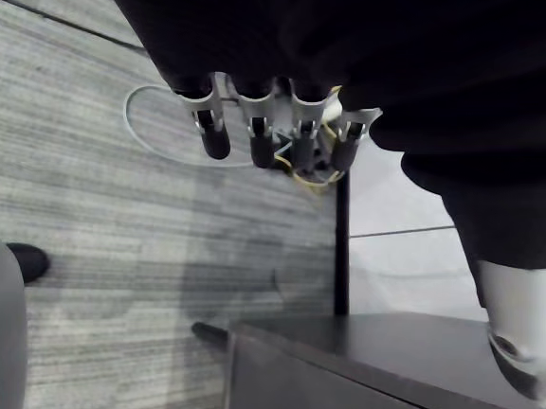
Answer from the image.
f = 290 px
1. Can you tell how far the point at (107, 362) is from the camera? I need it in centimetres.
53.0
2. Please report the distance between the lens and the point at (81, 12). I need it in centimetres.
63.6
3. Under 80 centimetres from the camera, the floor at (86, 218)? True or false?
True
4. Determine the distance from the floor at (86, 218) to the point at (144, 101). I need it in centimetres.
28.9
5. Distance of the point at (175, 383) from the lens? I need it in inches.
22.8
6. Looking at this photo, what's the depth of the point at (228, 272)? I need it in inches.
27.1
